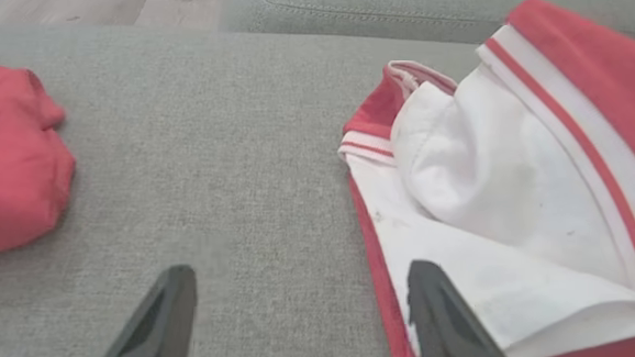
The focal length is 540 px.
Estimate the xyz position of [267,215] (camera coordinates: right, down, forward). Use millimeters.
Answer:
(-21, 16, 224)

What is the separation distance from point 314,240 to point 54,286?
99 millimetres

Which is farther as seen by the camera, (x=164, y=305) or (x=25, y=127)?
(x=25, y=127)

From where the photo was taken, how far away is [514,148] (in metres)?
0.197

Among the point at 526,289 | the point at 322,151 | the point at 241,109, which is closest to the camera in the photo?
the point at 526,289

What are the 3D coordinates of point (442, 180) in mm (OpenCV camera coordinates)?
(48, 1, 209)

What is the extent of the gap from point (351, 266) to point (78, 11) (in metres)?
1.373

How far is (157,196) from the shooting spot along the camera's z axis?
0.754 ft

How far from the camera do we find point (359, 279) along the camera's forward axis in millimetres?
200

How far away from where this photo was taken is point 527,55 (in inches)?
8.25

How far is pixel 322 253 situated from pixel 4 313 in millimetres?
116

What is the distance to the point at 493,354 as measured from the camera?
7.8 centimetres

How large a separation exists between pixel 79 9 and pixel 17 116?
4.325 ft

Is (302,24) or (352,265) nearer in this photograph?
(352,265)

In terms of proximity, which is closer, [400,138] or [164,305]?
[164,305]

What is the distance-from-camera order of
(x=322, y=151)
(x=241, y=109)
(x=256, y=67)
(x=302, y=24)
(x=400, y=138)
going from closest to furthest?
(x=400, y=138), (x=322, y=151), (x=241, y=109), (x=256, y=67), (x=302, y=24)

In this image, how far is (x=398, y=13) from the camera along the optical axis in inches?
22.69

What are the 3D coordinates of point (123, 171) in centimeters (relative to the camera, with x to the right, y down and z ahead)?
(-8.7, -0.3, 24.1)

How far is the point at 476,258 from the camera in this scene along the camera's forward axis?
17.4cm

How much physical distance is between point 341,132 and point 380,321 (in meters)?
0.120

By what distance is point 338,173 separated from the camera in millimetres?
252

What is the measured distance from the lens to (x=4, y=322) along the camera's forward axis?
17.4cm

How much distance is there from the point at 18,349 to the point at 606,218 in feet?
0.656
